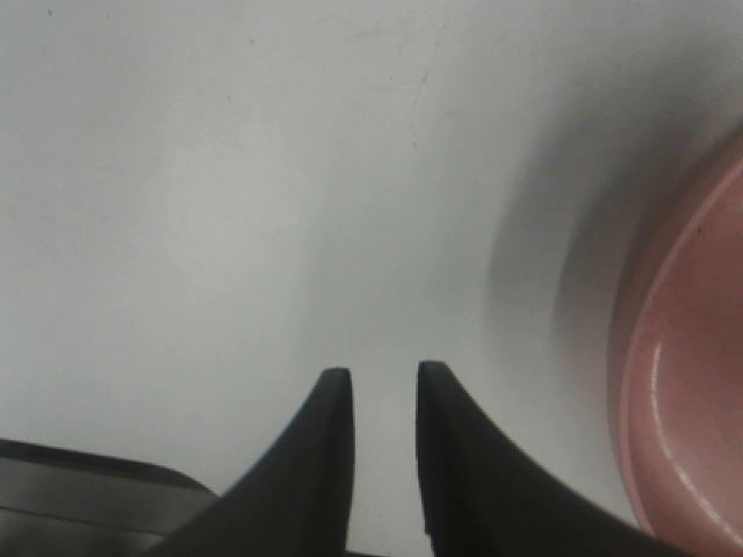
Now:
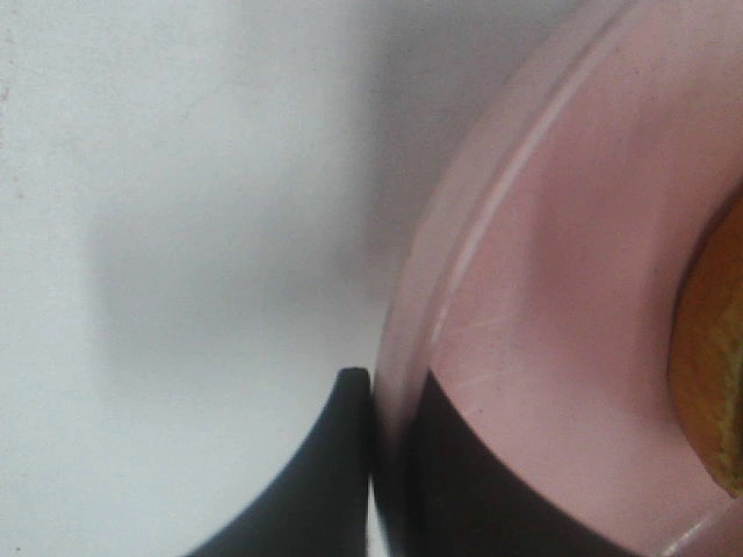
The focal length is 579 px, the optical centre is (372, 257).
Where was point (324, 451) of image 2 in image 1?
on the gripper
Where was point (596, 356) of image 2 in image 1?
out of view
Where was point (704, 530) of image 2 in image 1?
out of view
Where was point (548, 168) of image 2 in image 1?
out of view
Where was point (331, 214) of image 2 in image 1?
[639, 207]
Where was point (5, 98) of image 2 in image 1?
[448, 107]
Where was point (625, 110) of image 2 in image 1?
out of view
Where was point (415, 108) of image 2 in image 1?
[716, 138]
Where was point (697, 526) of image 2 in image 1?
out of view
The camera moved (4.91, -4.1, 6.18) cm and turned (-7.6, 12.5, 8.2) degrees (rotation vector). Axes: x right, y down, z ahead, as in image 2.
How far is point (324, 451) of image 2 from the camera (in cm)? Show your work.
In image 1: it moves with the camera, so can't triangulate
Depth ≈ 8.3 cm
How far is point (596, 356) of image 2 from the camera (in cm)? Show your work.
In image 1: out of view, so can't triangulate
Depth ≈ 14.1 cm
